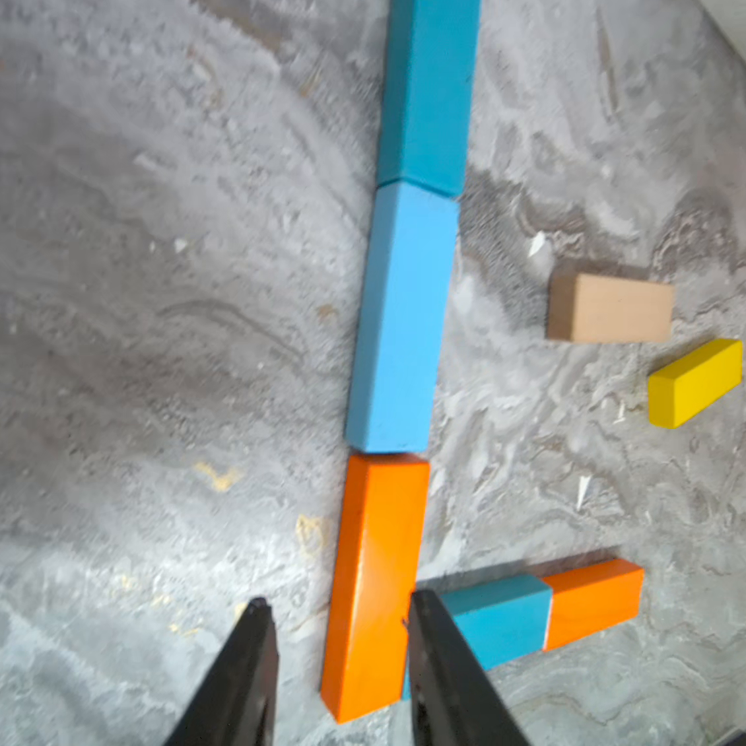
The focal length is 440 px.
(1) What planar move lines the claw up with the tan block at x=598, y=307, no forward motion?
Solution: right: 0.12m, up: 0.01m
(2) How far left or right should I steer the arm to line up with the yellow block at x=704, y=375?
Solution: right: 0.22m
(3) Could you work out how far sideways the hand must move to line up with the orange bar at x=593, y=593?
Solution: right: 0.13m
